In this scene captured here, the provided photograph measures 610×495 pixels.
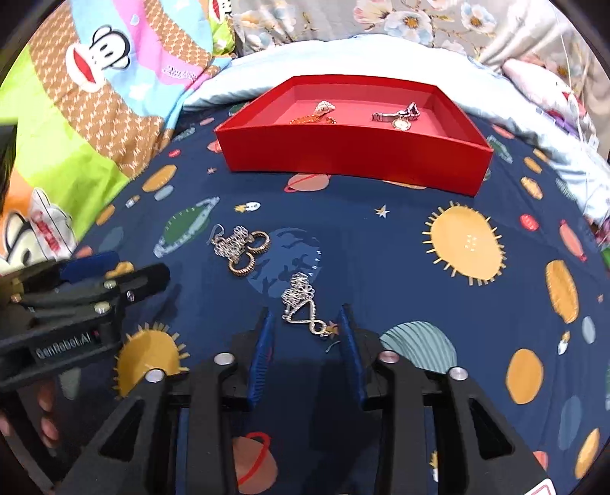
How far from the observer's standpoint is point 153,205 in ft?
0.702

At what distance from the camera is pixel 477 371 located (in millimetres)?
93

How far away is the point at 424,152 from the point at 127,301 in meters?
0.215

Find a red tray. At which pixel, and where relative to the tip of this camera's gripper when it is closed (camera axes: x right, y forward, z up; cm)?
(355, 160), offset (3.8, 4.9, 11.4)

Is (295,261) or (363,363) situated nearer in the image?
(363,363)

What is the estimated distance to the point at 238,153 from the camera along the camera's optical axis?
0.199 m

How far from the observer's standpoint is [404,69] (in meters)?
0.389

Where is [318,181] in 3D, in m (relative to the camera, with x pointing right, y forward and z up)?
(0.010, 0.195, 0.064)

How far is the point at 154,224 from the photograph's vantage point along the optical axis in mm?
194

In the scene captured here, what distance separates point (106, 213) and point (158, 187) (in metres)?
0.096

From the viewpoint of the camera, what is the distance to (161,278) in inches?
4.92

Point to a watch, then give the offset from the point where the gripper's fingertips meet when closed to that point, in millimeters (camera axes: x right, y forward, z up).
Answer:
(400, 123), offset (111, 102, 194)

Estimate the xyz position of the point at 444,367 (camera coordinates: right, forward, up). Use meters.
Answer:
(0.073, 0.100, -0.059)

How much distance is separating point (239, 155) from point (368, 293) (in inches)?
6.54

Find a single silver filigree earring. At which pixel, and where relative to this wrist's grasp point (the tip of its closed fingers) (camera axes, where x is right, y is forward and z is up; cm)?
[300,301], offset (-0.4, 0.5, 1.1)

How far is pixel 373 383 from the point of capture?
0.221 ft

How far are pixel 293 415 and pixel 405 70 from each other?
620 millimetres

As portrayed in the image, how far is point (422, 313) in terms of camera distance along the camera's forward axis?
0.393 feet

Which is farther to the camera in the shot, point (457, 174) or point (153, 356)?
point (457, 174)

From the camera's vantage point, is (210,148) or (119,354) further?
(210,148)
